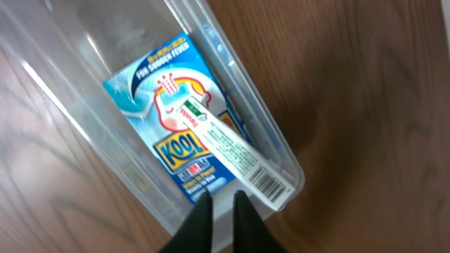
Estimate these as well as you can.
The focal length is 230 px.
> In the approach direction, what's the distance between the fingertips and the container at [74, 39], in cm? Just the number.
18.6
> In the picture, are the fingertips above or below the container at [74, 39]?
below
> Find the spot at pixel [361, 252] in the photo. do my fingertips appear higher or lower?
higher
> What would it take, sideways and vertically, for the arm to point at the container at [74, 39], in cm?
left 16.1, then up 5.4
